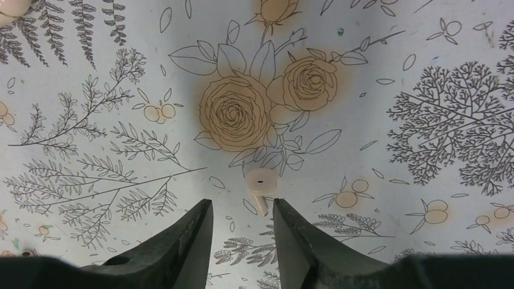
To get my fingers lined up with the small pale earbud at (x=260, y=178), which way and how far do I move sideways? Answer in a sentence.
Measured left/right from the fingertips, the small pale earbud at (x=260, y=178) sits 0.010 m to the right.
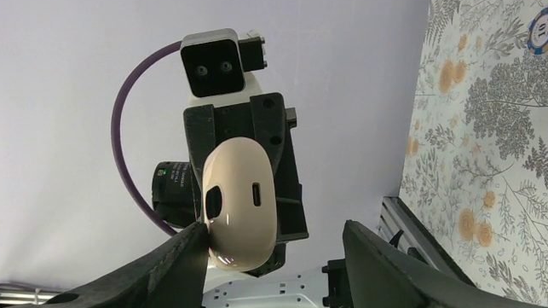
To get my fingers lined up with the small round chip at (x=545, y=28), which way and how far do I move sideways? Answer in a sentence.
Measured left/right from the fingertips, the small round chip at (x=545, y=28) sits 0.239 m to the right.
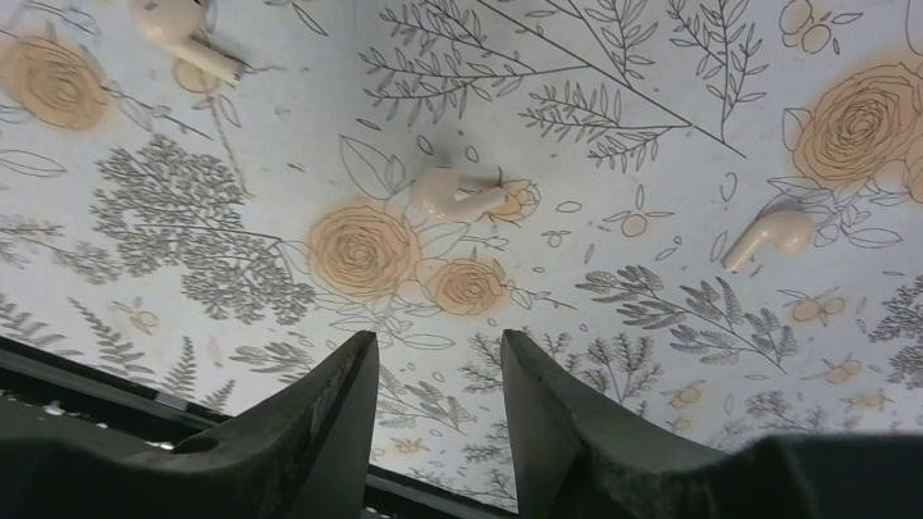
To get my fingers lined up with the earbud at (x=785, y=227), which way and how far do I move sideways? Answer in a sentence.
Measured left/right from the fingertips, the earbud at (x=785, y=227) sits 0.120 m to the right.
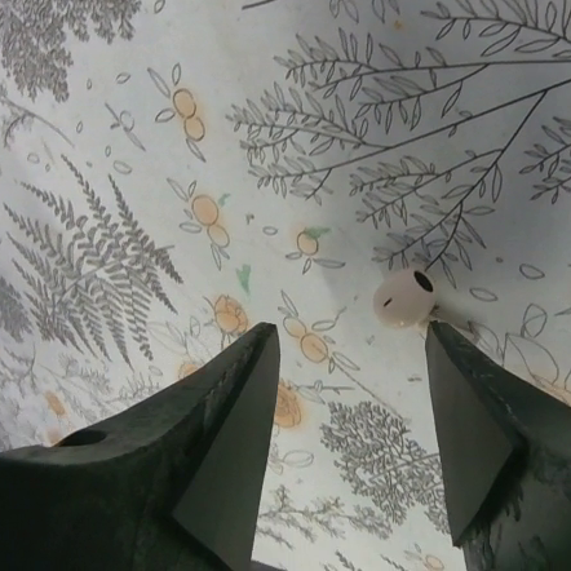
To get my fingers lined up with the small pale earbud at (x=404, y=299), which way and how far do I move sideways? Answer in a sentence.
Measured left/right from the fingertips, the small pale earbud at (x=404, y=299) sits 0.015 m to the right.
